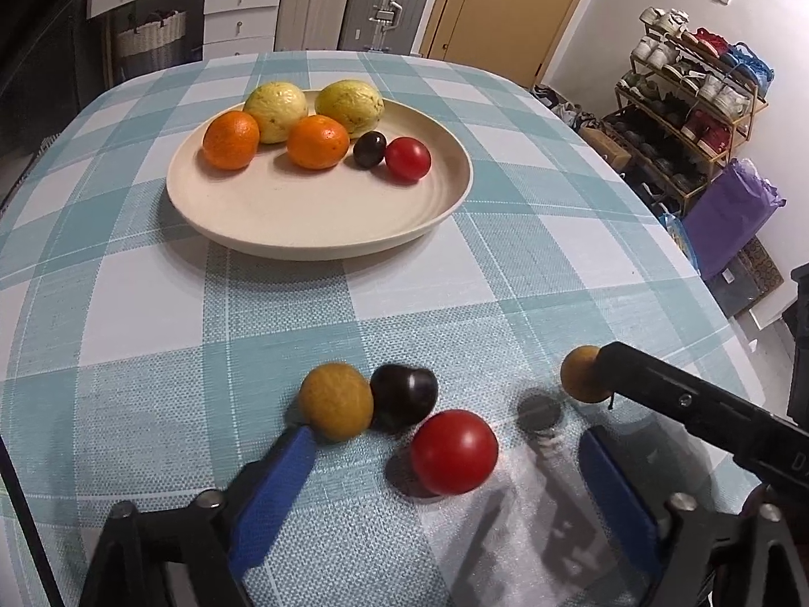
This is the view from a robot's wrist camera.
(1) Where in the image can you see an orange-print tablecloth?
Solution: not in the image
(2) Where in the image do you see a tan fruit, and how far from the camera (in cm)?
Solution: column 336, row 402, 11.2 centimeters
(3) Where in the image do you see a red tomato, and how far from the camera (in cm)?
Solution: column 454, row 452, 11.0 centimeters
